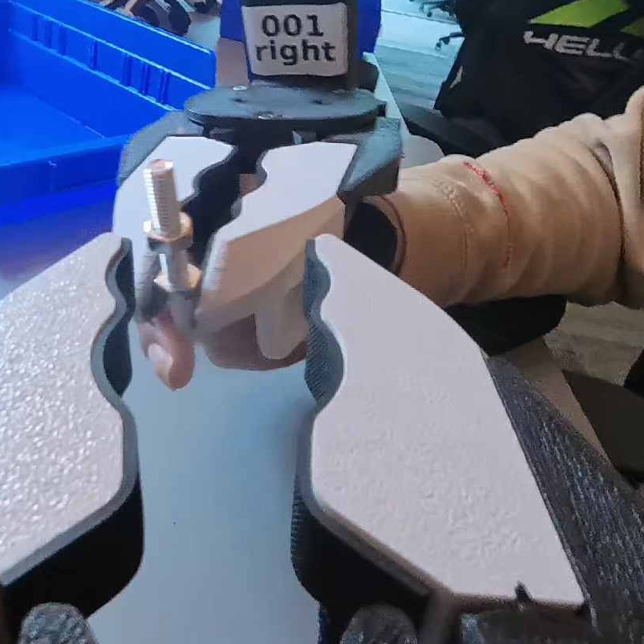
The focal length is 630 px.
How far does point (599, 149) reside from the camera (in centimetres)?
39.3

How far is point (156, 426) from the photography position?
0.28 metres

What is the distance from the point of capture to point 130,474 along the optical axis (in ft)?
0.24

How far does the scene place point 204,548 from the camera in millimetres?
235

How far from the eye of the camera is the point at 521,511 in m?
0.08

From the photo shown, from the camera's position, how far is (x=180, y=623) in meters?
0.21

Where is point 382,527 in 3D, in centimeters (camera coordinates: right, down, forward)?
(0.6, 2.2, 7.3)

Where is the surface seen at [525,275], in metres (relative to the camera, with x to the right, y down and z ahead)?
(0.109, -0.028, 0.377)

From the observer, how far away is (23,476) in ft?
0.23

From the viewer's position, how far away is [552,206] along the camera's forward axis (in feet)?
1.20

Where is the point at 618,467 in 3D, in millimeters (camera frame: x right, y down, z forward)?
(191, 94, 467)

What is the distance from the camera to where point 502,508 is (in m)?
0.08
